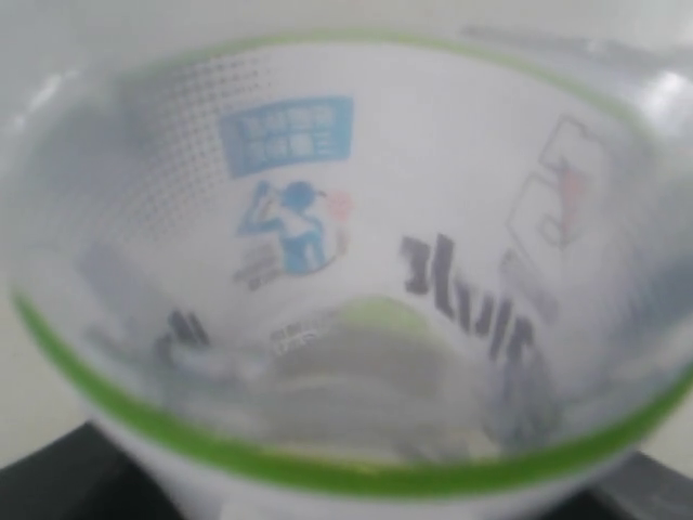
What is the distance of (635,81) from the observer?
1.073 feet

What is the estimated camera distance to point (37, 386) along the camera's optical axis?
22.7cm

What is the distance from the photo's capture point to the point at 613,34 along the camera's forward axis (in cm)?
36.9

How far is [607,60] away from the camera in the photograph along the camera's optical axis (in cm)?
34.6

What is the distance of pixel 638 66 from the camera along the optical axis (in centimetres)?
33.7

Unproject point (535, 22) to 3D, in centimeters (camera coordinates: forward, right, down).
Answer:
(39.7, 14.1, -15.8)

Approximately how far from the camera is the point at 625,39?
0.362m

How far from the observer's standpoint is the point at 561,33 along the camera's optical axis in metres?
0.381

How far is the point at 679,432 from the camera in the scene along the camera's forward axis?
168 mm

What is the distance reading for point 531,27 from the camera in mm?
391
